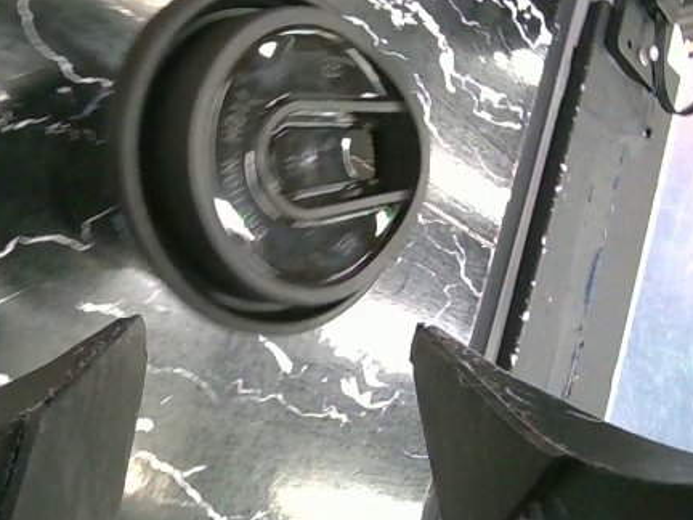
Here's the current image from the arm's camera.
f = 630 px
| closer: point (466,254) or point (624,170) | point (466,254) |
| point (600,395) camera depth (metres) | 0.453 |
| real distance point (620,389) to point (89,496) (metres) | 0.449 |
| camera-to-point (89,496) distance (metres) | 0.102 |
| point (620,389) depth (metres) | 0.475 |
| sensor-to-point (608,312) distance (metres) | 0.455 |
